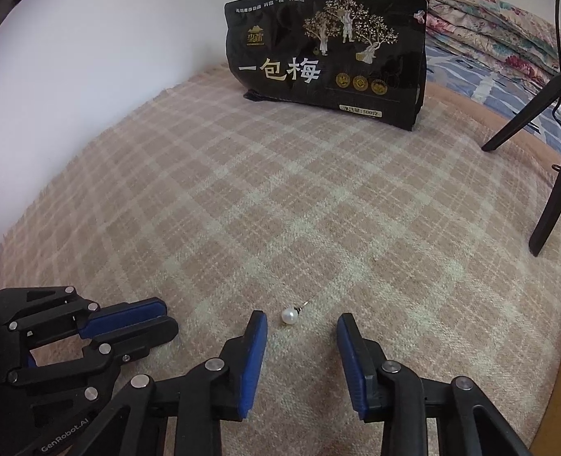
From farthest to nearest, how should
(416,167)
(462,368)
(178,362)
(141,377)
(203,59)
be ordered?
(203,59), (416,167), (178,362), (462,368), (141,377)

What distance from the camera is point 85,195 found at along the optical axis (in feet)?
0.818

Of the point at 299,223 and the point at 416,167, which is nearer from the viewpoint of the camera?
the point at 299,223

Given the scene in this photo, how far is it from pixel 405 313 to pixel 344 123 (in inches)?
7.72

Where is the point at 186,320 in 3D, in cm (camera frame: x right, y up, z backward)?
(-5.7, -5.4, -13.6)

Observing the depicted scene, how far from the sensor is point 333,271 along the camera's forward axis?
14.1cm

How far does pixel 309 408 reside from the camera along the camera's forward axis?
3.81 inches

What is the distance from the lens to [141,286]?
0.511ft

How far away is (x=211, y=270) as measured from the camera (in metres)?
0.155

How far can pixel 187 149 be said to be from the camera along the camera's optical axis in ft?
0.823

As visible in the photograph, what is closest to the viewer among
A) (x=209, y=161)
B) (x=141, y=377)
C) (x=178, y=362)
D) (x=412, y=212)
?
(x=141, y=377)

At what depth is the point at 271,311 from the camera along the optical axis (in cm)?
13.1

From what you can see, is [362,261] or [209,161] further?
[209,161]

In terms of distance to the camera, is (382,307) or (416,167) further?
(416,167)

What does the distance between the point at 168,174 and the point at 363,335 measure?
0.218m

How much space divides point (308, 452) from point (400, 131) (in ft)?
0.893

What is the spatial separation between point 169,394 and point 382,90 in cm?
27.4

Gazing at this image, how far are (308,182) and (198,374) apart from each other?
0.503 ft

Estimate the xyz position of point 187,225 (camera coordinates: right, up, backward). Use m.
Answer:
(-0.071, 0.003, -0.181)

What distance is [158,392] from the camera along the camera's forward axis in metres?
0.063

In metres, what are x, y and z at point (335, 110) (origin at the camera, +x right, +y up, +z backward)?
(0.060, 0.136, -0.260)

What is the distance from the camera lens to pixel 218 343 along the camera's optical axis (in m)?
0.124
